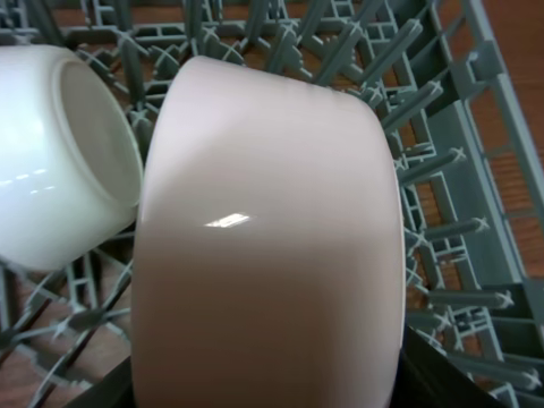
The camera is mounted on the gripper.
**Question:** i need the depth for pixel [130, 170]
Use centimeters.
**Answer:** 20.3 centimeters

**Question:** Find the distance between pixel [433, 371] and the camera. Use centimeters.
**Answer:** 7.9 centimeters

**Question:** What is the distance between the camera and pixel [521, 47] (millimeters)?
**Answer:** 410 millimeters

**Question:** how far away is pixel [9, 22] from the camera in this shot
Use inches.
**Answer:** 10.7 inches

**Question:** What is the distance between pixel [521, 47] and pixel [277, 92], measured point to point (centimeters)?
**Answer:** 46.0 centimeters

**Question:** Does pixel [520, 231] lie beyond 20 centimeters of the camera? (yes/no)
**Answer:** Yes

